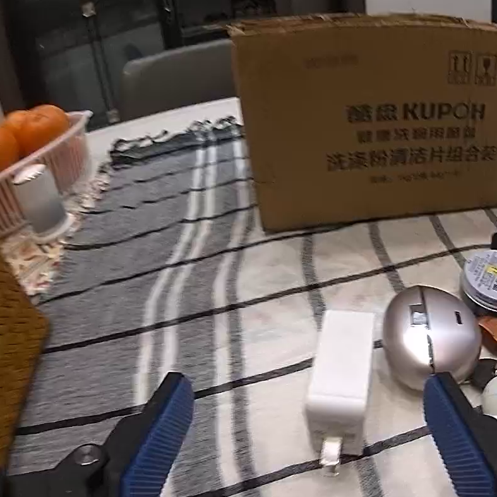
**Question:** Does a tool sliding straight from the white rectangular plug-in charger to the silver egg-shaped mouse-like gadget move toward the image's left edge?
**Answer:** no

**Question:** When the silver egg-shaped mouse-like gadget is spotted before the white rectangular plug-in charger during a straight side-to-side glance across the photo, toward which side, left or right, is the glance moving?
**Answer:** left

